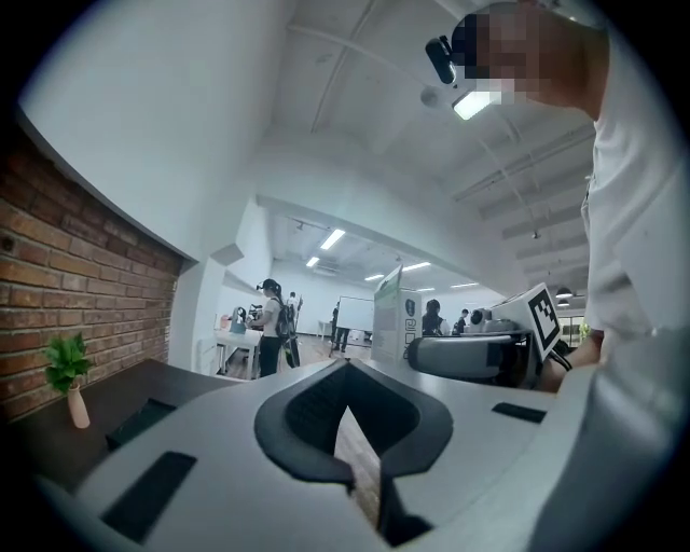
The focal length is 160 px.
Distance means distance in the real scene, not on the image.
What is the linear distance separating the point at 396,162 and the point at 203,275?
2.68 meters

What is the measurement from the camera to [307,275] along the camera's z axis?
5194 millimetres

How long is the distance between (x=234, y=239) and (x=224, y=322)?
5.115ft

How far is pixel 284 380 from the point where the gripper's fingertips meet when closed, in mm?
52

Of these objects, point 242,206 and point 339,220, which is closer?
point 242,206

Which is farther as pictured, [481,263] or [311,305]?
[311,305]

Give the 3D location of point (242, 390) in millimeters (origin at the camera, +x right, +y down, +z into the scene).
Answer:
(-51, 56, 62)

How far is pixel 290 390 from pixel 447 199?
3.35 metres

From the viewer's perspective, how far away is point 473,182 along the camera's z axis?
1.97 m

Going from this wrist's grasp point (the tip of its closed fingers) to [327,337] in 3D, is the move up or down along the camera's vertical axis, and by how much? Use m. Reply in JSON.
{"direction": "down", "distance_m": 2.006}

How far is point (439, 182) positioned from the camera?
222.8 centimetres

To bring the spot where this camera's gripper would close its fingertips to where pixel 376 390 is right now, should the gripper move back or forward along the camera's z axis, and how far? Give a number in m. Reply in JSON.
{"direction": "back", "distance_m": 0.034}

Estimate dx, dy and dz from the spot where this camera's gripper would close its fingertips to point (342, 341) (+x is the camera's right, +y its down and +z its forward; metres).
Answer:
(-0.074, 2.026, 4.926)

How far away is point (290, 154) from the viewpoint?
1453 mm

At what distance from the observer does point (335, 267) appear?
5120 millimetres

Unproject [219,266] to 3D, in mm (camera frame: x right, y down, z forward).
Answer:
(-1107, -94, 1225)

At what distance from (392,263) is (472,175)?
10.249ft

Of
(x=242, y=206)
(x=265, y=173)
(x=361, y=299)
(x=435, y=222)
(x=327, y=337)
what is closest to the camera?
(x=242, y=206)

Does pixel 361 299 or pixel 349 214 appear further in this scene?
pixel 361 299

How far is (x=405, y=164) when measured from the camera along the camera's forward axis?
6.682ft

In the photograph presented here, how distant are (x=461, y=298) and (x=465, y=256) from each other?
2379mm

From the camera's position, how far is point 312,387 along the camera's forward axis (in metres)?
0.07

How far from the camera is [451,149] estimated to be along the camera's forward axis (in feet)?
5.17

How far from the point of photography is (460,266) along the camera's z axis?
7.914 ft

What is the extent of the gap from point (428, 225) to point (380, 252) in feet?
7.98

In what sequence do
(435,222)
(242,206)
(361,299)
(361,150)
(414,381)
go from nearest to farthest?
1. (414,381)
2. (242,206)
3. (361,150)
4. (435,222)
5. (361,299)

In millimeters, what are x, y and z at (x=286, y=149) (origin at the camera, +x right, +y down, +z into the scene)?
(-634, -1402, 1437)
